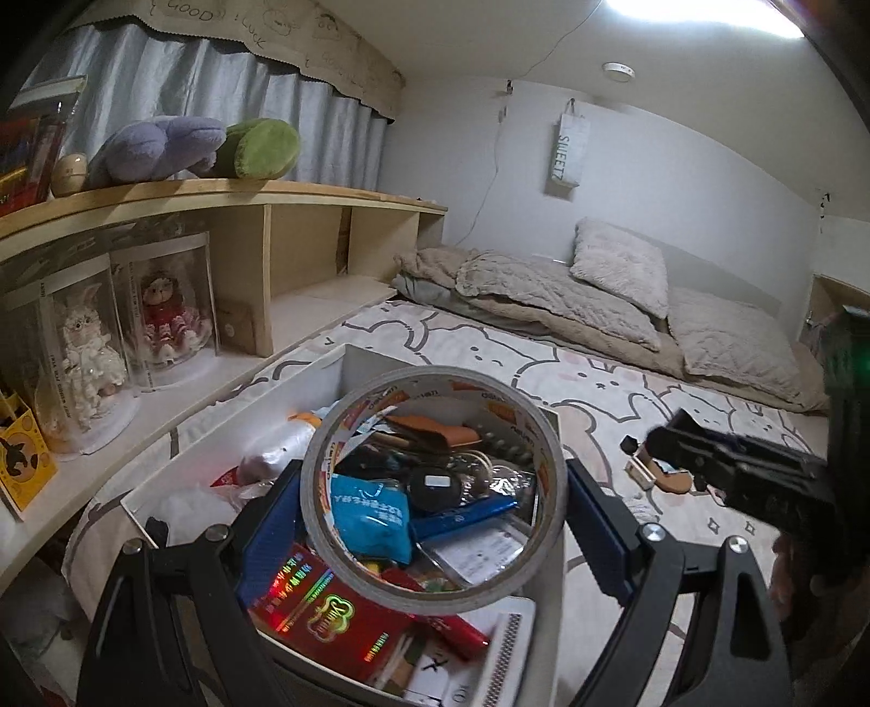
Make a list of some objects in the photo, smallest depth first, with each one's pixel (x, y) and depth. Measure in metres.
- red box: [305, 607]; 0.141 m
- blue packet: [371, 518]; 0.208 m
- blue pen: [422, 529]; 0.219 m
- green cushion: [260, 148]; 0.314 m
- white storage box: [323, 382]; 0.359 m
- boxed doll: [163, 291]; 0.385 m
- white hanging bag: [571, 146]; 0.945 m
- beige pillow: [607, 256]; 0.971 m

